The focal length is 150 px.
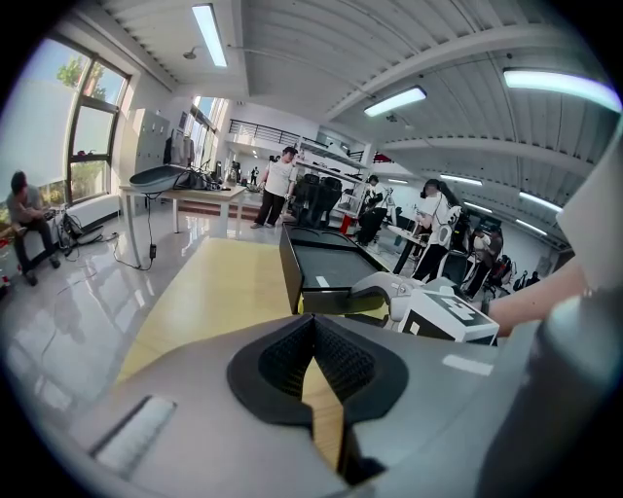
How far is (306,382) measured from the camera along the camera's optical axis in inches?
43.24

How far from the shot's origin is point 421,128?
13.85m

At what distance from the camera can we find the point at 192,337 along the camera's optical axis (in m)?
1.06

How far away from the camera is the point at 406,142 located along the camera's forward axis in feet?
58.73

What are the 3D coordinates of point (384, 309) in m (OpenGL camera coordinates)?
(1.142, -1.104, -2.306)

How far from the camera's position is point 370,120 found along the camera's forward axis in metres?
15.93

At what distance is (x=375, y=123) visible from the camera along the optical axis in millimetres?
16292

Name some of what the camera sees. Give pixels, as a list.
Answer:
- drawer (336,265)

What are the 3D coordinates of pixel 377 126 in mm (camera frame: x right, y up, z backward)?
(8628, 17402, -17108)

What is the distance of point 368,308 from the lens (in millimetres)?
2171

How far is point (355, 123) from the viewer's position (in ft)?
57.69
